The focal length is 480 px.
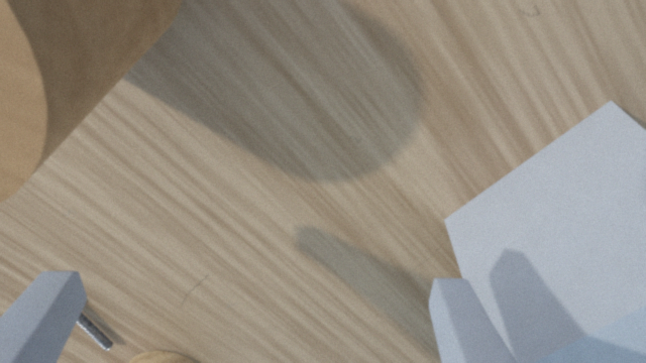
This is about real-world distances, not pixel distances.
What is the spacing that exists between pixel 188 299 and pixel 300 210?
0.200ft

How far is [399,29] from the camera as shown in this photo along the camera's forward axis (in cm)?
12.3

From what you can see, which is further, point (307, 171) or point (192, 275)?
point (192, 275)

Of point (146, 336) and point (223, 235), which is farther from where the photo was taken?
point (146, 336)

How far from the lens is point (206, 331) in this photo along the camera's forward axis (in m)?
0.191

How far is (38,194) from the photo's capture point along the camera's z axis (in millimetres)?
153

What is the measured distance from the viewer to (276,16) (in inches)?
4.78

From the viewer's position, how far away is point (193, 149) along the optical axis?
5.66 inches

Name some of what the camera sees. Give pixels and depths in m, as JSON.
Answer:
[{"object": "block", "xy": [564, 246], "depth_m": 0.117}, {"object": "bolt", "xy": [94, 332], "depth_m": 0.184}]

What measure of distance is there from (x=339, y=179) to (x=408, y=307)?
0.210 feet

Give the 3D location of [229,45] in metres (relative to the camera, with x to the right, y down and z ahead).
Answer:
(-0.024, -0.036, 0.126)

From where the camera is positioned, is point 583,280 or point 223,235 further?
point 223,235

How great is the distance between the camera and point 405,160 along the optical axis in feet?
0.476

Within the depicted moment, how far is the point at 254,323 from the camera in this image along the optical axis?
188mm

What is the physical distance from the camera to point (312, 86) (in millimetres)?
132

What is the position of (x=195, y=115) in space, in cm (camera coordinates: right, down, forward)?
(-3.7, -1.9, 13.7)

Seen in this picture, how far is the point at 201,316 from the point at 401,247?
0.082 metres

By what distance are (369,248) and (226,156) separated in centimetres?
5.8
